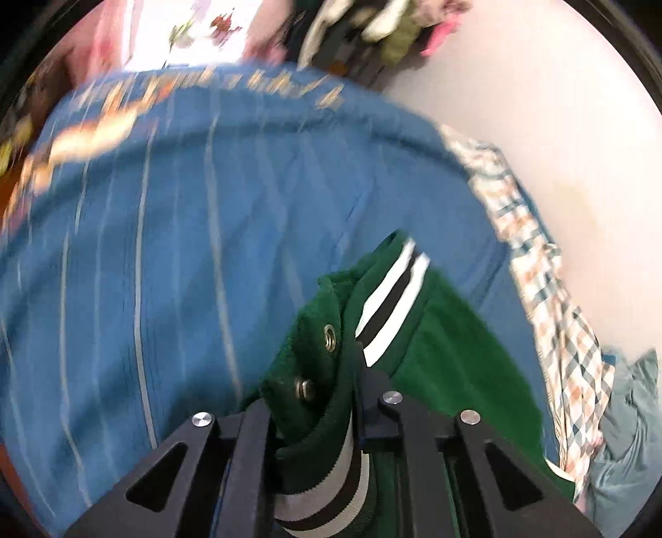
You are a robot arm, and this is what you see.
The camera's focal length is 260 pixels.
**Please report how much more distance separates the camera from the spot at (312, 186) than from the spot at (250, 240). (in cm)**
6.4 centimetres

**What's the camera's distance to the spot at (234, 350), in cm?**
16.1 centimetres

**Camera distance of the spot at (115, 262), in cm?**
13.3 centimetres

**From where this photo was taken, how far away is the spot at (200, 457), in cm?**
4.9 centimetres

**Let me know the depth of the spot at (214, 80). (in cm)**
26.2 centimetres

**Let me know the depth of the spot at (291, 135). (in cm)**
29.0 centimetres

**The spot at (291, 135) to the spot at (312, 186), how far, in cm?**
9.2 centimetres

